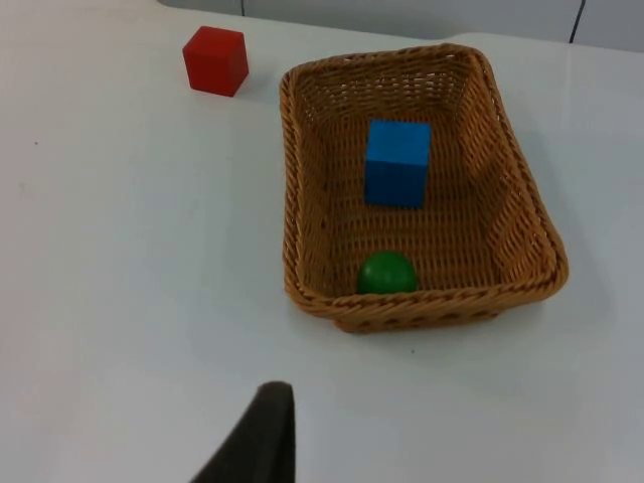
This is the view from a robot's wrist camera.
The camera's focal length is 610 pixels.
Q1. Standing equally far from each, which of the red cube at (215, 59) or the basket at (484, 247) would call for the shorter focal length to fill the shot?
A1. The basket.

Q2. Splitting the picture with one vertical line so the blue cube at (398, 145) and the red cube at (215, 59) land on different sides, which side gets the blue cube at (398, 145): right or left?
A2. Right.

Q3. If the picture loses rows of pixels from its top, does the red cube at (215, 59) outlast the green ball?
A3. No.

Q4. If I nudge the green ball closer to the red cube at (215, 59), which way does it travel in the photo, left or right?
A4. Left.

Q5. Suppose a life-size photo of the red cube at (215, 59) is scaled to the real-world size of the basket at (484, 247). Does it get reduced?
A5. No.

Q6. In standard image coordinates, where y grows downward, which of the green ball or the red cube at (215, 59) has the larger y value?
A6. The green ball.

